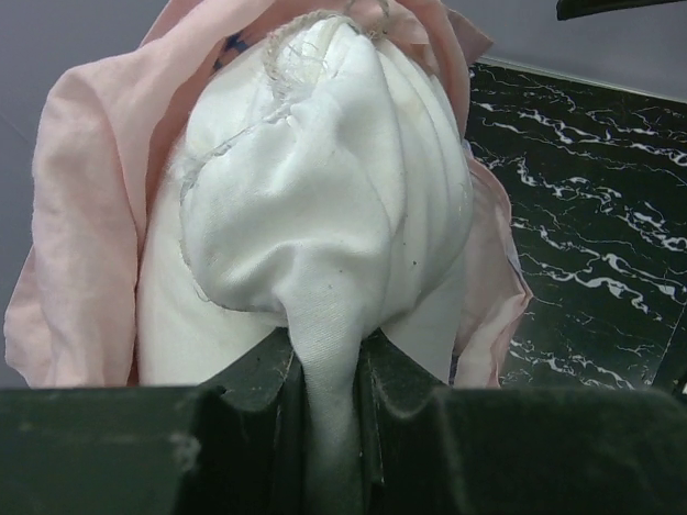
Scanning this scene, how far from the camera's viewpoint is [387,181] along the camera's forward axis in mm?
115

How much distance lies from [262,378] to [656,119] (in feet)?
2.853

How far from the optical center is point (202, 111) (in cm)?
13.2

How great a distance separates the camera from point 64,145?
0.145 meters

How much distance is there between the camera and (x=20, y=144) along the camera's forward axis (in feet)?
1.744

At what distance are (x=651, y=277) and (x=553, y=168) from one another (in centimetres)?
22.9

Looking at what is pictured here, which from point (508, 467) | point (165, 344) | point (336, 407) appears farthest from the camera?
point (165, 344)

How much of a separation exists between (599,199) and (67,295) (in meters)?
0.730

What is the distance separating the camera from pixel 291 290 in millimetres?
99

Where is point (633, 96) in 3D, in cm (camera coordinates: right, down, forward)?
(50.7, -28.2, 75.0)

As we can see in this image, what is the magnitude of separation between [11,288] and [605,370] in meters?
0.808

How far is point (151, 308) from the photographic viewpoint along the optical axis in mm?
147

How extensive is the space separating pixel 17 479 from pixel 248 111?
0.343ft

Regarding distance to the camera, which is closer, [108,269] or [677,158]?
[108,269]

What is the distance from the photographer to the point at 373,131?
11.6 cm

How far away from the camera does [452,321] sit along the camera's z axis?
0.162 meters

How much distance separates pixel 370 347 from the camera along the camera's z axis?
99mm

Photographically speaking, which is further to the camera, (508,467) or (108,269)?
(108,269)

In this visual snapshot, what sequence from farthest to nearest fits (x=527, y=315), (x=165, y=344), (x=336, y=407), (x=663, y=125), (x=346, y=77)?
(x=663, y=125), (x=527, y=315), (x=165, y=344), (x=346, y=77), (x=336, y=407)

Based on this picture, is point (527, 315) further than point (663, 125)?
No

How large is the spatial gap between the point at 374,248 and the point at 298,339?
2.8cm

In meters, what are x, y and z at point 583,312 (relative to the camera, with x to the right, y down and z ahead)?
(0.331, 0.076, 0.595)

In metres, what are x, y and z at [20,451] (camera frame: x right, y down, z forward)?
(-0.023, 0.014, 0.030)
